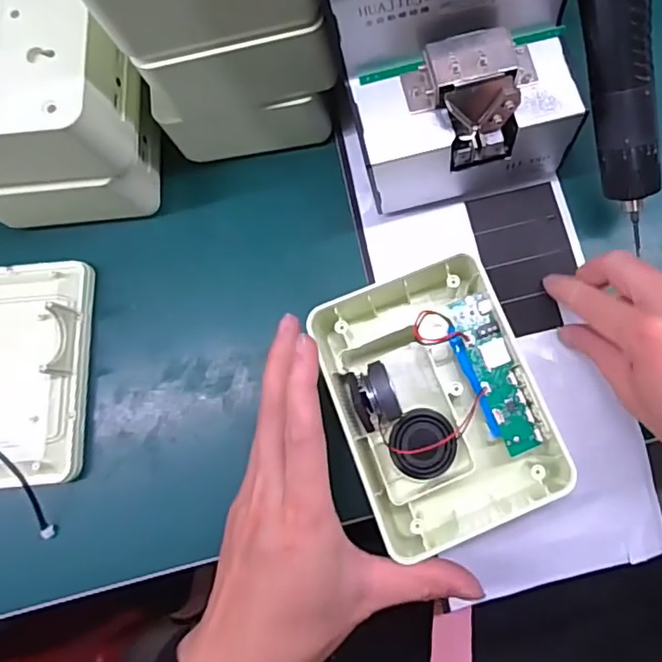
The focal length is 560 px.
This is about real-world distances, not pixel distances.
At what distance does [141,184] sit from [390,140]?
17.4 centimetres

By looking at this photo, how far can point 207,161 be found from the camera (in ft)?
1.309

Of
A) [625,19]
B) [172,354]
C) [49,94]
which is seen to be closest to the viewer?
[625,19]

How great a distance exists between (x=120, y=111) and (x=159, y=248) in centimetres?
9.7

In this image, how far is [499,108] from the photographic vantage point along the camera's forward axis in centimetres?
28.0

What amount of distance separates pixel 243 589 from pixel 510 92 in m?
0.282

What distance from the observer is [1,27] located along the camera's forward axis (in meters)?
0.308

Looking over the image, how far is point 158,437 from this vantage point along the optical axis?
1.237 ft

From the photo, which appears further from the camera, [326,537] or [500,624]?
[500,624]

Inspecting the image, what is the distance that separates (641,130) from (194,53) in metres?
0.244

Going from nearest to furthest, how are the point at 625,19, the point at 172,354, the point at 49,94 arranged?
the point at 625,19, the point at 49,94, the point at 172,354

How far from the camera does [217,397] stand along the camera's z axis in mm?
375

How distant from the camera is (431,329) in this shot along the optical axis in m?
0.353

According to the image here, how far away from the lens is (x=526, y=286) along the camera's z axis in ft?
1.119

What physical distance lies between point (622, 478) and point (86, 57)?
0.376m

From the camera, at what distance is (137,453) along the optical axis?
0.377 meters

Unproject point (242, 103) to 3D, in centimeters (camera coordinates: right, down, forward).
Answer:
(-5.1, -13.8, 33.7)

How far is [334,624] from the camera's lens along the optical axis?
0.290 meters

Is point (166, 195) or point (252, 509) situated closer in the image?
point (252, 509)

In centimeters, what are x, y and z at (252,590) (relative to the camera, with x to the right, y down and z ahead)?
(-3.4, 12.0, 29.2)

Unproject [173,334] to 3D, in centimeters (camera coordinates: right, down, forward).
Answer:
(-9.7, -0.1, 38.5)

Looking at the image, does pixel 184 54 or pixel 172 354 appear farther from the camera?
pixel 172 354

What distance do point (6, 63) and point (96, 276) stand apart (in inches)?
5.46
